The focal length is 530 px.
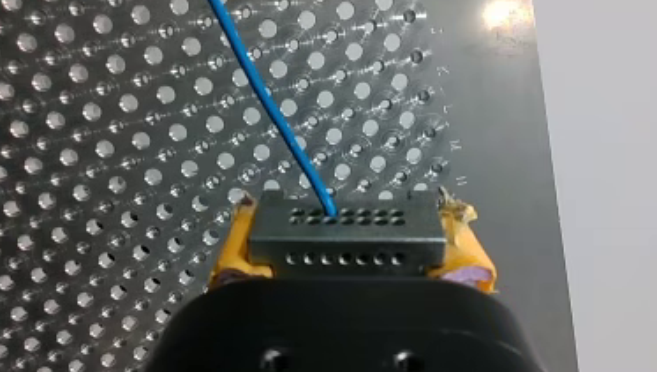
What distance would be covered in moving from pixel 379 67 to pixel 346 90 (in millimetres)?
21

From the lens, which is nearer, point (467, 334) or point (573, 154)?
point (467, 334)

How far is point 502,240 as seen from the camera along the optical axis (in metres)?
0.294

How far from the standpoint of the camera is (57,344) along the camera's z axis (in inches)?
12.30

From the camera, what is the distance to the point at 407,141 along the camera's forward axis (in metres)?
0.281

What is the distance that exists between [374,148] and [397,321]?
0.685ft

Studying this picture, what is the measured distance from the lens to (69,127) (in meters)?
0.282

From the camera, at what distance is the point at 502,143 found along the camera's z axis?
28.0cm

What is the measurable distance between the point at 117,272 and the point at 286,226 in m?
0.217

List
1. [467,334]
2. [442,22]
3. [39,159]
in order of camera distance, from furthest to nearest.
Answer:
1. [39,159]
2. [442,22]
3. [467,334]

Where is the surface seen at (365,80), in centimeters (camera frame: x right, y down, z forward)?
(1.9, -5.5, 27.4)

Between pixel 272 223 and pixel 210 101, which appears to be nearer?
pixel 272 223

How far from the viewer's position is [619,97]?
0.283m

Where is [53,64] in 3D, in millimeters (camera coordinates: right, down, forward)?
(-139, -62, 274)

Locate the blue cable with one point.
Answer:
(261, 90)

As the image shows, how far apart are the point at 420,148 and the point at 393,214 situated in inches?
6.59

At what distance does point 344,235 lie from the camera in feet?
0.373

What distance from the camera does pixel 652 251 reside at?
303mm

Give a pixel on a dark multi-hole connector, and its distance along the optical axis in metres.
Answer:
(344, 242), 0.113 metres
